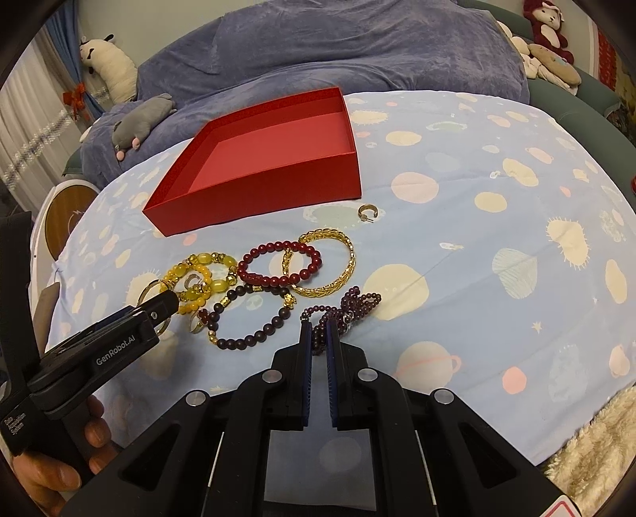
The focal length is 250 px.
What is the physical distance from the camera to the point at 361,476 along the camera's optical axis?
0.100 m

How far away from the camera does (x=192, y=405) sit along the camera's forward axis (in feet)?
0.199

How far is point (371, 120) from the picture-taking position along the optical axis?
321 mm

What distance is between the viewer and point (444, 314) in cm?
14.6

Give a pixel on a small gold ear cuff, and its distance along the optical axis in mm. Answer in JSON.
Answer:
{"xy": [366, 211], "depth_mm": 213}

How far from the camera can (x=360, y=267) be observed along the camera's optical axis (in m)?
0.182

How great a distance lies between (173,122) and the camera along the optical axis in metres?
0.841

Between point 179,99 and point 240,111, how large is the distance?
1268 mm

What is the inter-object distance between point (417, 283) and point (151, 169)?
0.588 meters

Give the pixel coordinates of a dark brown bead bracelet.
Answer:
(250, 338)

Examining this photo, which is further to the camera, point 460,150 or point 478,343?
point 460,150

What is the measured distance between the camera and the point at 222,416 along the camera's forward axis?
0.213ft

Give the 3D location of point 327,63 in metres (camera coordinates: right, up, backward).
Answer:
(0.037, 0.891, -0.798)

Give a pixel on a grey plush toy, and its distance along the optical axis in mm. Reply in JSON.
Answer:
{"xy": [139, 119], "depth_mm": 804}

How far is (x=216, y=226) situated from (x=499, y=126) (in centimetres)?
44.6

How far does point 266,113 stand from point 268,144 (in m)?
0.082

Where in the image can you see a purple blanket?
(357, 52)

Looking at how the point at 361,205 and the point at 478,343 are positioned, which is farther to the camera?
the point at 361,205

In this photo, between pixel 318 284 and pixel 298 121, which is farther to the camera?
pixel 298 121

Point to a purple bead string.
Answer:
(350,306)

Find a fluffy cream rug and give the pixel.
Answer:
(596, 449)

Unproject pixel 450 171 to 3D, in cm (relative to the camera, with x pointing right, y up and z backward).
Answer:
(14.2, 10.4, -22.4)

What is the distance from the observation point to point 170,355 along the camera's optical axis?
0.172 metres
